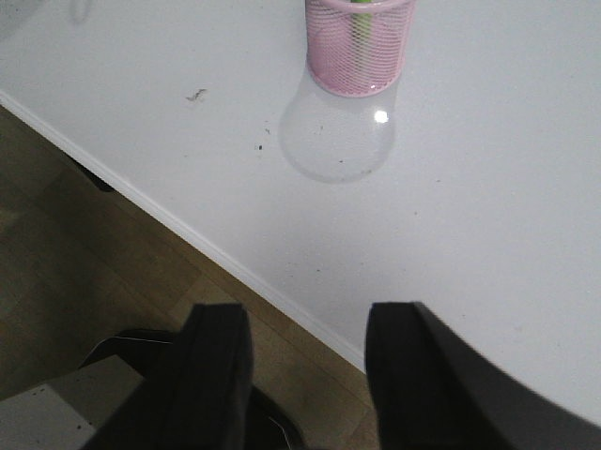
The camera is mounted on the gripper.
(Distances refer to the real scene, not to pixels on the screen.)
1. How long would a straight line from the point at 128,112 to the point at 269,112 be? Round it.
About 12 cm
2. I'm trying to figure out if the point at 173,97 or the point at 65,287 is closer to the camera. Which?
The point at 173,97
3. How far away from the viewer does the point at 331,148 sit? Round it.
About 36 cm
